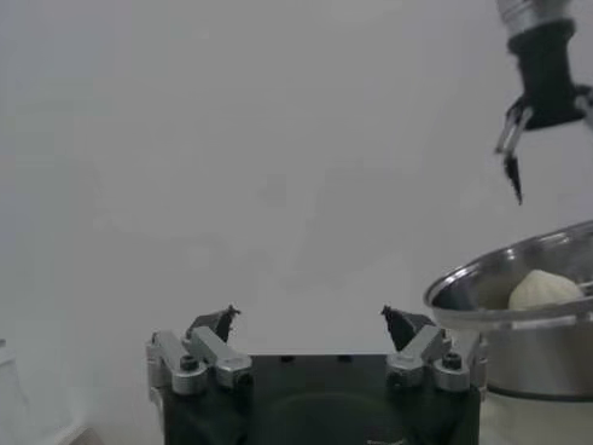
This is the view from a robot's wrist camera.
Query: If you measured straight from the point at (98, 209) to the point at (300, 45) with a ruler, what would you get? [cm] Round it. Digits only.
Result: 45
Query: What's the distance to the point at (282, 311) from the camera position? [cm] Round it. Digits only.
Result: 73
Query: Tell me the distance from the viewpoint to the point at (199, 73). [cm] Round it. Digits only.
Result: 67
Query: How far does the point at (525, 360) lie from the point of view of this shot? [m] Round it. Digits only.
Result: 0.31
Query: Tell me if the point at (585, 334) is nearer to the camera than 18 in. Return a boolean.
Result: true
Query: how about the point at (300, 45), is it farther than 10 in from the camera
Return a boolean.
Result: true
